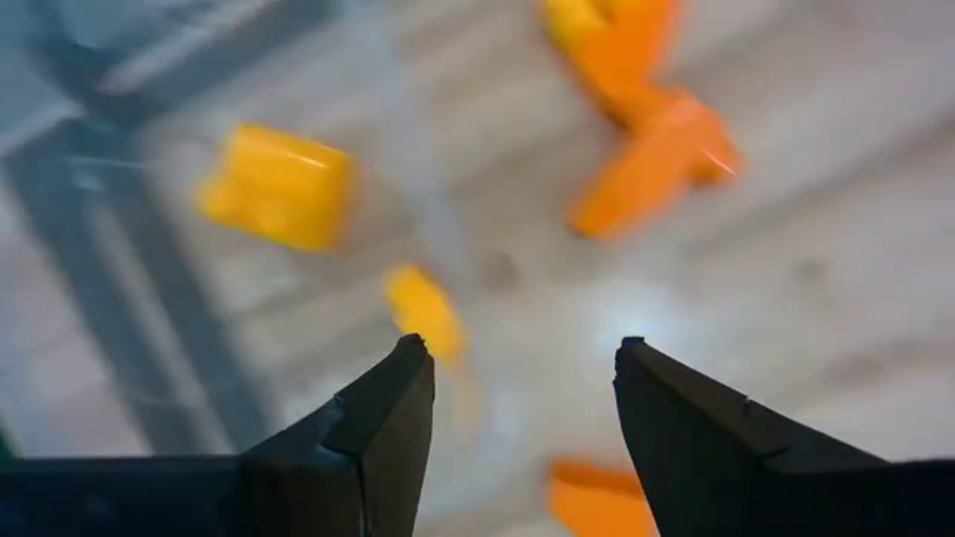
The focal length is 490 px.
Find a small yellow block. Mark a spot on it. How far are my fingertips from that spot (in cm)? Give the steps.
Where the fingertips would meet: at (526, 357), depth ≈ 11.0 cm
Small yellow block: at (276, 196), depth ≈ 27.0 cm
Ahead = object depth − fingertip depth = 27.0 − 11.0 = 16.0 cm
Right of the fingertips ≈ -12.5 cm
Down from the fingertips ≈ -6.2 cm
Straight-line distance = √(ahead² + right² + down²) = √(16.0² + (-12.5)² + (-6.2)²) = 21.2 cm
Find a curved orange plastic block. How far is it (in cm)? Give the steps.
Pixel: (681, 146)
Opposite edges: (601, 236), (718, 119)
Apparent size = √((718 − 601)² + (236 − 119)²) = 165 px
Real size ≈ 8.9 cm
Depth = focal length × real size ÷ apparent size = 490 × 8.9 ÷ 165 = 26.4 cm
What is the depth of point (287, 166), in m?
0.275
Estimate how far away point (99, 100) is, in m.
0.328
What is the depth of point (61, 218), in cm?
33.9
